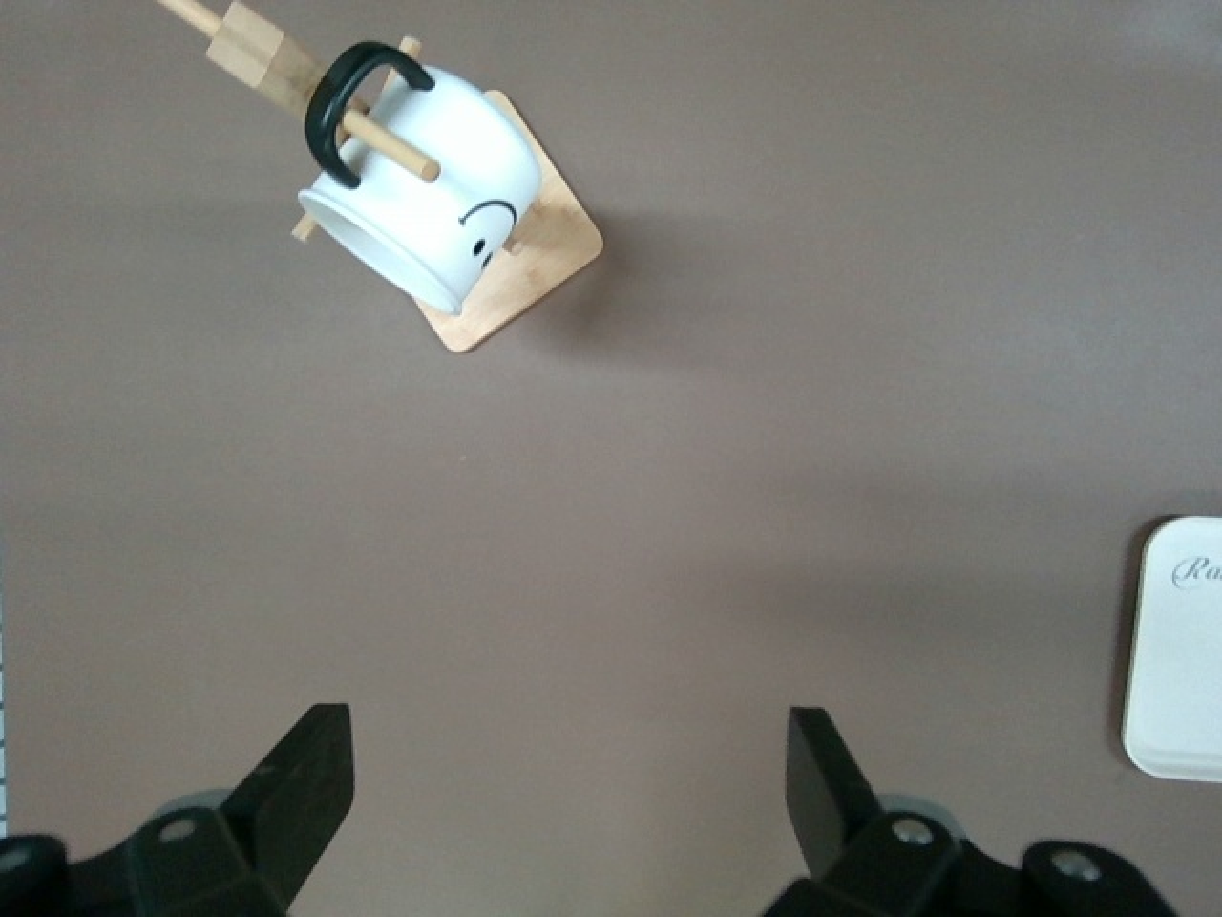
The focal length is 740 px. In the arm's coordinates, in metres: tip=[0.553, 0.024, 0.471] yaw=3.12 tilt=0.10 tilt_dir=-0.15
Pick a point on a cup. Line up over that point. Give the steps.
Cup: at (430, 237)
Going straight down, the gripper lands at: (660, 496)
Offset right in the image: about -0.093 m
Offset up in the image: about 0.156 m
Image right, in the arm's axes = (cos(yaw), sin(yaw)) = (cos(3.12), sin(3.12)) = (-1.000, 0.022)
Image up, in the arm's axes = (-sin(yaw), cos(yaw)) = (-0.022, -1.000)
Move = offset right * image right + offset up * image up = -0.093 * (-1.000, 0.022) + 0.156 * (-0.022, -1.000) = (0.090, -0.158) m
Goal = tip + move = (0.553, 0.024) + (0.090, -0.158) = (0.643, -0.134) m
Distance to move = sqrt(0.090^2 + (-0.158)^2) = 0.182 m
Lined up before moving (within 0.02 m)? 0.182 >= 0.02, so no
